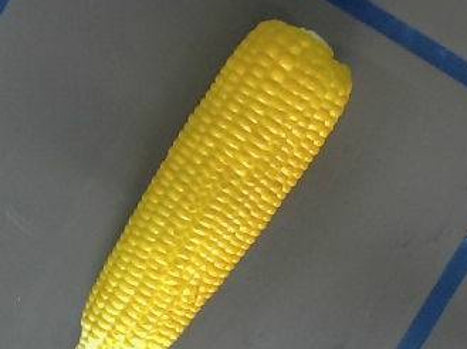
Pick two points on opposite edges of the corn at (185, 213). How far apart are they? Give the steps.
Real size ≈ 4.6 cm
Edge pixels: (147, 188), (243, 252)
Size in the image = sqrt((243 - 147)^2 + (252 - 188)^2) = 115 px
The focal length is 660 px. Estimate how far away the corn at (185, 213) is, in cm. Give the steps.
Depth = focal length * real size / size in the image = 660 * 4.6 / 115 = 26.4 cm
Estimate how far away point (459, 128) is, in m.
0.296
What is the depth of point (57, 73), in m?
0.289
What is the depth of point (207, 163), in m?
0.252
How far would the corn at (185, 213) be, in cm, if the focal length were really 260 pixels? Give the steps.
Depth = focal length * real size / size in the image = 260 * 4.6 / 115 = 10.4 cm
